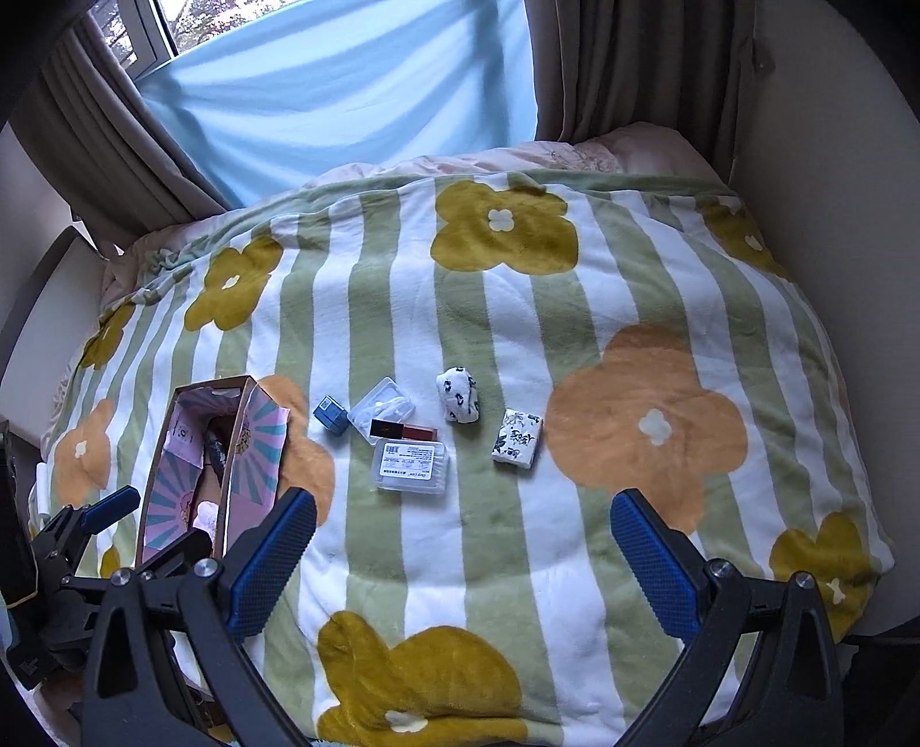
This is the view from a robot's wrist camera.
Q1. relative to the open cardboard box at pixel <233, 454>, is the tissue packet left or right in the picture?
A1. right

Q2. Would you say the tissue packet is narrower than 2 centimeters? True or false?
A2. false

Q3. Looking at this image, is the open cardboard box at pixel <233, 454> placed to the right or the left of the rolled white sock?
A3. left

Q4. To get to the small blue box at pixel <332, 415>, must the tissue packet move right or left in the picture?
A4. left

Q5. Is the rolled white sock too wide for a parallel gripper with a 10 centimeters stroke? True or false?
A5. false

